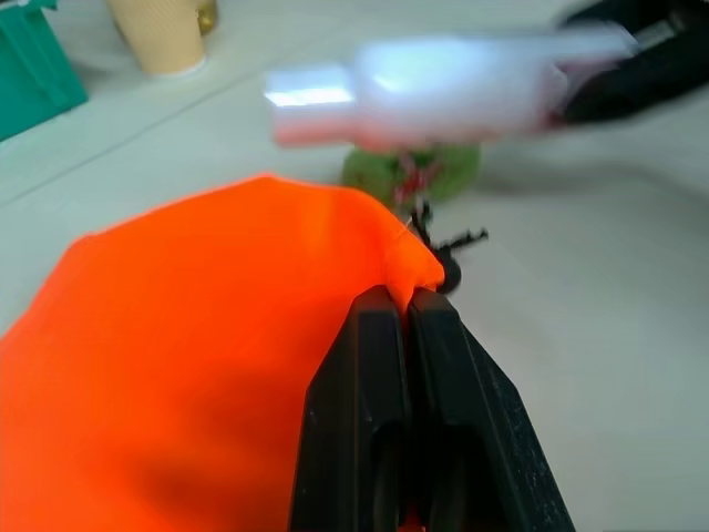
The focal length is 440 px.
Query: Quick one: depth of point (443, 202)? Give it in centimeters.
Result: Around 23.0 centimetres.
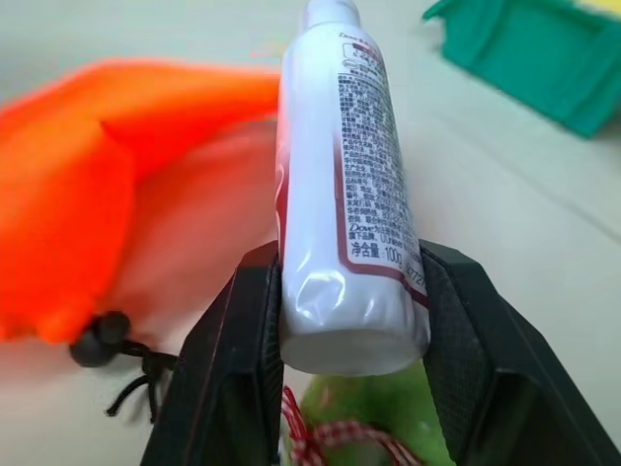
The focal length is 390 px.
Query: Quick one: depth of point (492, 344)? Give it in centimeters.
Result: Around 6.0 centimetres.
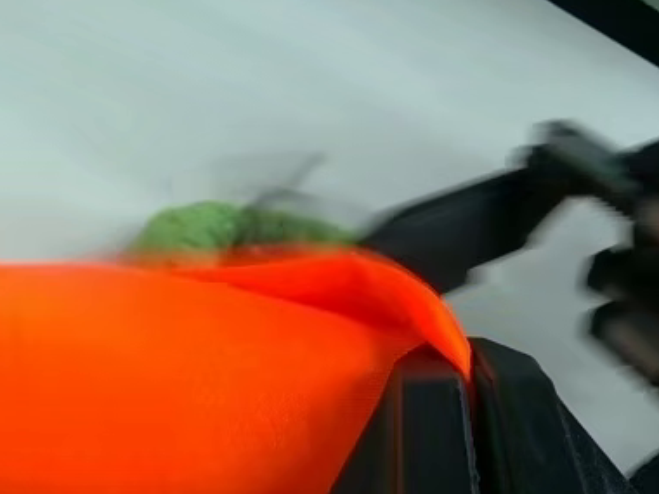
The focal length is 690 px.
Query: Quick one: depth of point (297, 394)? Give it in centimeters.
Result: Around 9.5 centimetres.
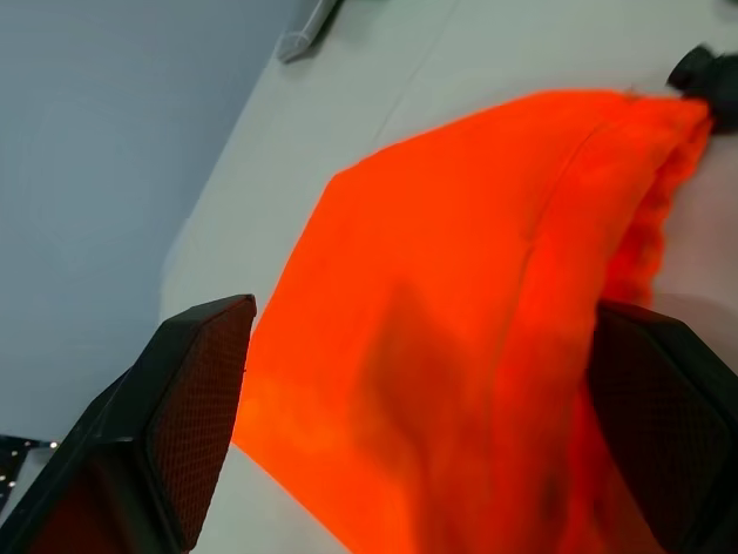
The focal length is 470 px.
Query: Quick one: depth of point (453, 322)? Give it in centimeters.
Result: Around 10.7 centimetres.
